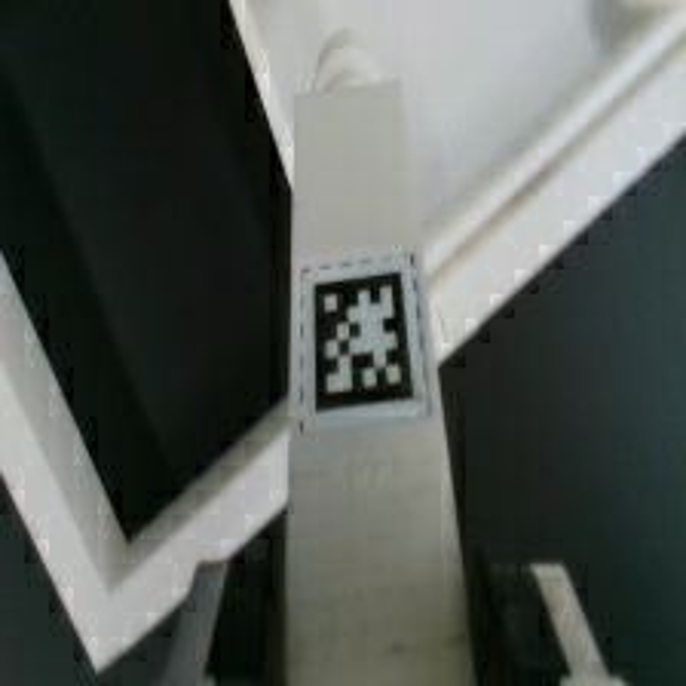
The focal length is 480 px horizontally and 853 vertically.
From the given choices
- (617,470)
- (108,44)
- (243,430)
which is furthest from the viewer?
(617,470)

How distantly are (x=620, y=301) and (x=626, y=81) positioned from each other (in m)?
0.08

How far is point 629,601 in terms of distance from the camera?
1.030 feet

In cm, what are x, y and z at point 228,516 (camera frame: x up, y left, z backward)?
(-5.1, 6.0, -24.4)

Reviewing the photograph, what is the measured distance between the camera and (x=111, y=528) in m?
0.26

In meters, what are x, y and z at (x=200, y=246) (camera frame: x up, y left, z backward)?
(0.027, 0.077, -0.252)

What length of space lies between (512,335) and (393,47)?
11.3 cm

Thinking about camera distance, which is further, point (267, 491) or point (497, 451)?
point (497, 451)

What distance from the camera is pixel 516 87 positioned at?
254 millimetres

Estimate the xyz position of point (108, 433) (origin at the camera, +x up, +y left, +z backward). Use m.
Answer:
(-0.029, 0.129, -0.262)

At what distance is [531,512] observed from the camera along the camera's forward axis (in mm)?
296

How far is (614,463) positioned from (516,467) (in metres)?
0.06

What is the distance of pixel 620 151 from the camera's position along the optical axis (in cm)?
23.6

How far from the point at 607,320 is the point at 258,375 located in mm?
200

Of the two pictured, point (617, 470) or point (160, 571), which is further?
point (617, 470)

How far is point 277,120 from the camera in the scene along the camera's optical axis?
0.716 ft

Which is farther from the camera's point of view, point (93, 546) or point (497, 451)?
point (497, 451)

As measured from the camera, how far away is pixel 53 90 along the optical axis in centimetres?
23.4

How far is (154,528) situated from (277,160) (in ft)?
0.43

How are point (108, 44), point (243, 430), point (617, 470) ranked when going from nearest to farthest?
point (108, 44) → point (243, 430) → point (617, 470)

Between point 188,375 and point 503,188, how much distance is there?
0.17 m

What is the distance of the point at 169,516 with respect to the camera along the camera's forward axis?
0.26 m

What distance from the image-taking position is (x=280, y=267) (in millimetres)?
257
